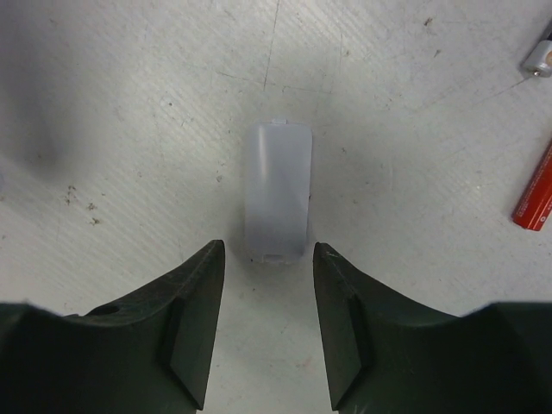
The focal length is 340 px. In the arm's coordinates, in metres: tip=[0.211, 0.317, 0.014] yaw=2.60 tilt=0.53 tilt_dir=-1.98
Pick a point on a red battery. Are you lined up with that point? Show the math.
Red battery: pixel (533, 209)
Going straight down, the gripper lands at: (269, 240)
Gap right in the picture ~ 0.108 m
Gap up in the picture ~ 0.022 m
Picture right, in the arm's axes = (cos(yaw), sin(yaw)) = (cos(2.60), sin(2.60)) = (-0.857, 0.516)
Picture up, in the arm's axes = (-sin(yaw), cos(yaw)) = (-0.516, -0.857)
Move = gap right * picture right + gap up * picture up = 0.108 * (-0.857, 0.516) + 0.022 * (-0.516, -0.857) = (-0.104, 0.037) m
New position = tip + move = (0.211, 0.317) + (-0.104, 0.037) = (0.107, 0.354) m
Length of the move = sqrt((-0.104)**2 + 0.037**2) = 0.110 m
Lined up (within 0.02 m)? 0.110 >= 0.02, so no
